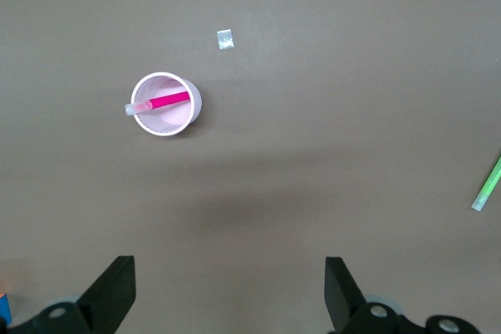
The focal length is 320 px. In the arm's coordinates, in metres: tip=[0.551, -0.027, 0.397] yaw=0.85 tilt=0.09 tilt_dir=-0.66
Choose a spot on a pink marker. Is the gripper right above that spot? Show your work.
Pink marker: pixel (134, 109)
Going straight down, the gripper lands at: (244, 136)
Error right in the picture ~ -0.151 m
Error up in the picture ~ 0.058 m
Picture right, in the arm's axes = (cos(yaw), sin(yaw)) = (cos(0.85), sin(0.85)) = (0.660, 0.751)
Picture up, in the arm's axes = (-sin(yaw), cos(yaw)) = (-0.751, 0.660)
Move = error right * picture right + error up * picture up = -0.151 * (0.660, 0.751) + 0.058 * (-0.751, 0.660) = (-0.143, -0.075) m
Goal = tip + move = (0.551, -0.027) + (-0.143, -0.075) = (0.408, -0.102) m
Distance to move = sqrt((-0.143)**2 + (-0.075)**2) = 0.161 m
Lined up (within 0.02 m)? 0.161 >= 0.02, so no
